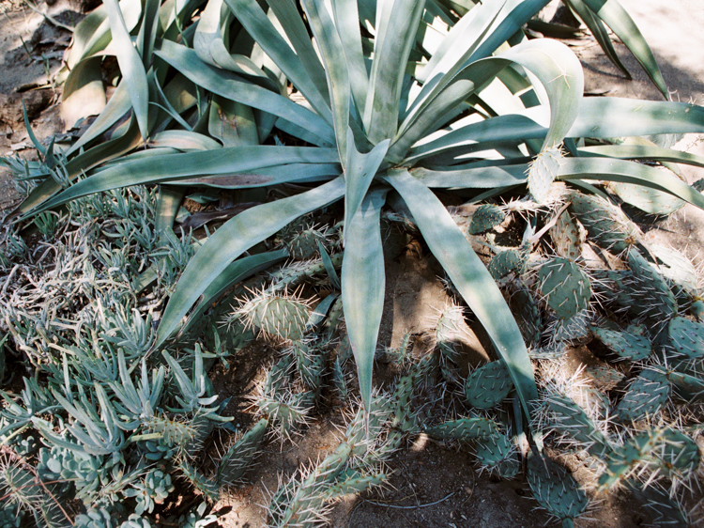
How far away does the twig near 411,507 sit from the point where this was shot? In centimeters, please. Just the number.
71.9
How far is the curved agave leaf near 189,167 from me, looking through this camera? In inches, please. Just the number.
33.3
